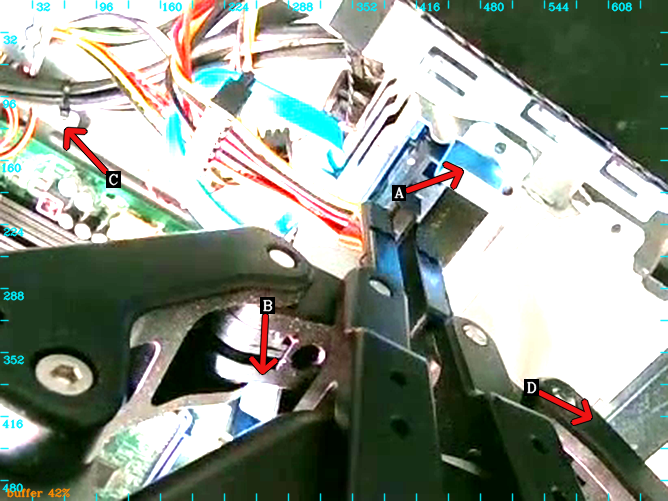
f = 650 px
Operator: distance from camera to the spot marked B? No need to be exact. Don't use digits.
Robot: Eleven centimetres
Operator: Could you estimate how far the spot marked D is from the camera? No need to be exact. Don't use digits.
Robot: Twelve centimetres
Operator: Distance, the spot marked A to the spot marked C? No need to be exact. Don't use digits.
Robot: Twenty-three centimetres
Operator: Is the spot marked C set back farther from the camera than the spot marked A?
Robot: Yes
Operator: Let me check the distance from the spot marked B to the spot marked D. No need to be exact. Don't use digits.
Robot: Six centimetres
